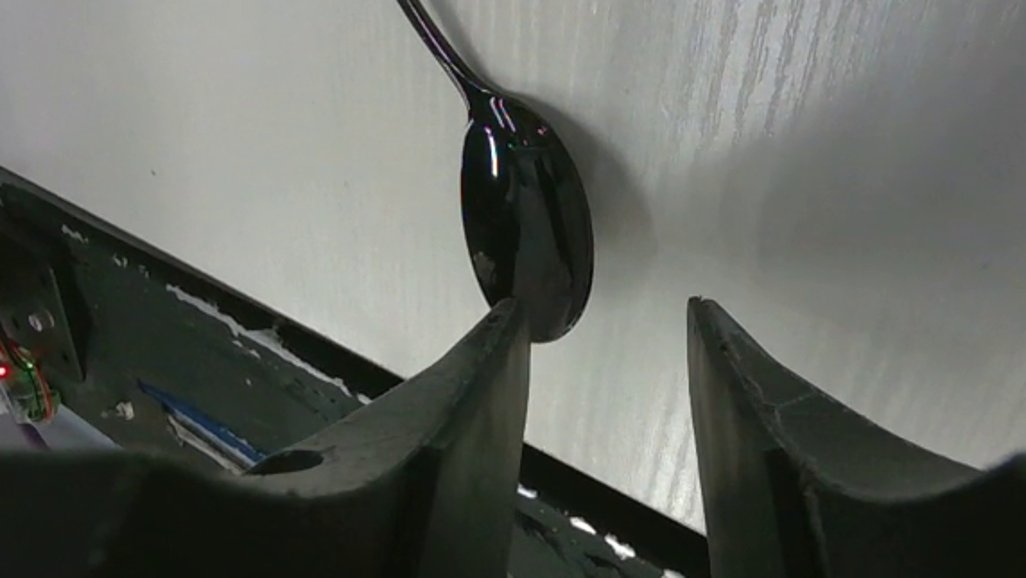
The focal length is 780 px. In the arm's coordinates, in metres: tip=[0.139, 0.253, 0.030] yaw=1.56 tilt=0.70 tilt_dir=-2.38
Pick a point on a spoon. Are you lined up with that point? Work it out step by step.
Spoon: at (526, 225)
Where the gripper would land if lowered vertically: (663, 264)
Offset right in the image ≈ -0.025 m
Offset up in the image ≈ 0.010 m
Image right, in the arm's axes = (cos(yaw), sin(yaw)) = (cos(1.56), sin(1.56)) = (0.011, 1.000)
Image up, in the arm's axes = (-sin(yaw), cos(yaw)) = (-1.000, 0.011)
Move = offset right · image right + offset up · image up = -0.025 · (0.011, 1.000) + 0.010 · (-1.000, 0.011) = (-0.010, -0.025) m
Goal = tip + move = (0.139, 0.253) + (-0.010, -0.025) = (0.129, 0.228) m
Length of the move = √((-0.010)² + (-0.025)²) = 0.027 m
Lined up (within 0.02 m)? 0.027 ≥ 0.02, so no
